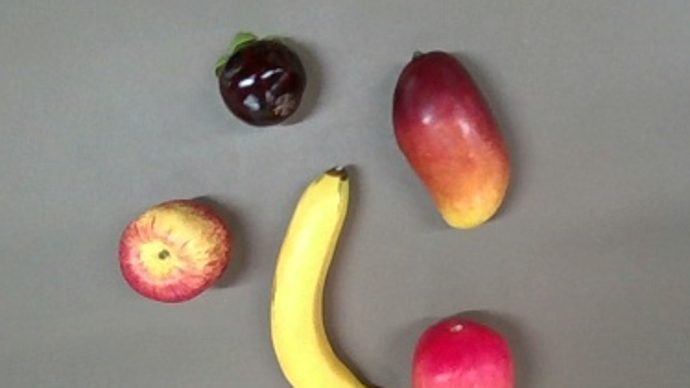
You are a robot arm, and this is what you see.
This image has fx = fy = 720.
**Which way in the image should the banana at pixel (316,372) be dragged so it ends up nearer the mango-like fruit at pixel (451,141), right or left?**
Right

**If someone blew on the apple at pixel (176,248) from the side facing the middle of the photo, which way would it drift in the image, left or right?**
Left

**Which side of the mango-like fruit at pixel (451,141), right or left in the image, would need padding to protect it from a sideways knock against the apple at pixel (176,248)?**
Left

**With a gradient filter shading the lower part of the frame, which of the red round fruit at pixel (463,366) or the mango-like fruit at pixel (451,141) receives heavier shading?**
The red round fruit

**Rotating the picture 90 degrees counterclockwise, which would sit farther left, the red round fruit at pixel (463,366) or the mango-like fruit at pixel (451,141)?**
The mango-like fruit

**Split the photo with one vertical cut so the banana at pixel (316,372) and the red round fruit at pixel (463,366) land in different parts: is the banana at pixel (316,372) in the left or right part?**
Left

